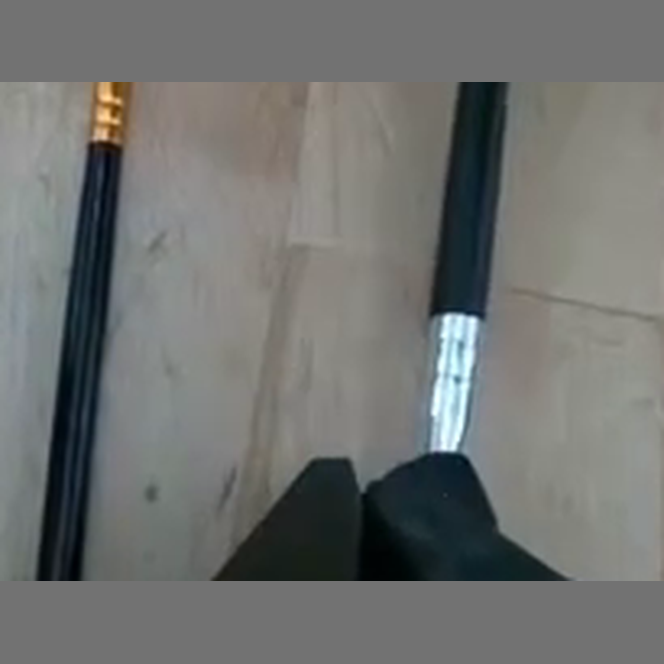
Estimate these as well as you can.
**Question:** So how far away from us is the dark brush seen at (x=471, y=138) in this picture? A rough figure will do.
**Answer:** 6 inches

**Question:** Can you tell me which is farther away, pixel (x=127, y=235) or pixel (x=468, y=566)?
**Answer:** pixel (x=127, y=235)

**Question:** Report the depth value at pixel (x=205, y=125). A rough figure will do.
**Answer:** 6 inches

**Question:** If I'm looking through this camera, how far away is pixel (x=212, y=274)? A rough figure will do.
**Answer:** 5 inches

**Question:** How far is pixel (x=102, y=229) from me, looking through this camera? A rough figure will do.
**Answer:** 5 inches

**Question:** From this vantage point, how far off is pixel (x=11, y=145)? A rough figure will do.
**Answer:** 5 inches

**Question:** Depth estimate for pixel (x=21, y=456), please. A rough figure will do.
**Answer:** 5 inches

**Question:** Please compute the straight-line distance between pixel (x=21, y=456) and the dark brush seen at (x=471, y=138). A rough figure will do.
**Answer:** 3 inches

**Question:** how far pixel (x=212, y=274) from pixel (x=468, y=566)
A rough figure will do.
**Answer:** 3 inches

